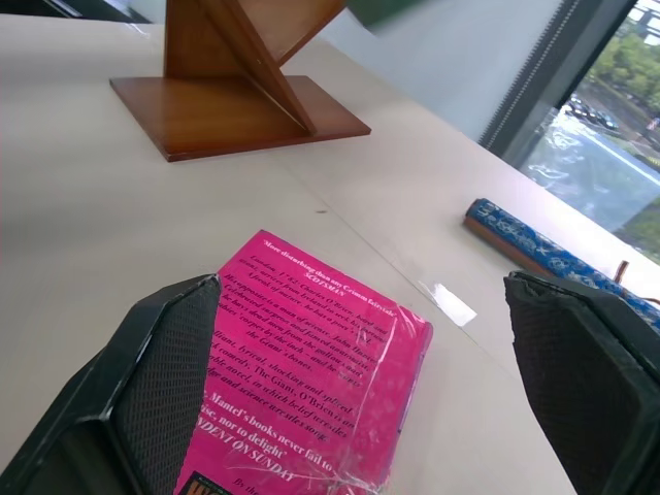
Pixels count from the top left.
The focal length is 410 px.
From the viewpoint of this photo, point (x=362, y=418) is 9.1 inches away.
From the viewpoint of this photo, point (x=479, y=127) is 32.3 inches away.
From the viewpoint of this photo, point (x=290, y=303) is 10.8 inches away.
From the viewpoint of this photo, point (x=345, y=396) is 9.4 inches away.
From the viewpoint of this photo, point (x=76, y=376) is 2.5 inches away.
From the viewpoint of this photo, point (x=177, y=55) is 18.5 inches away.
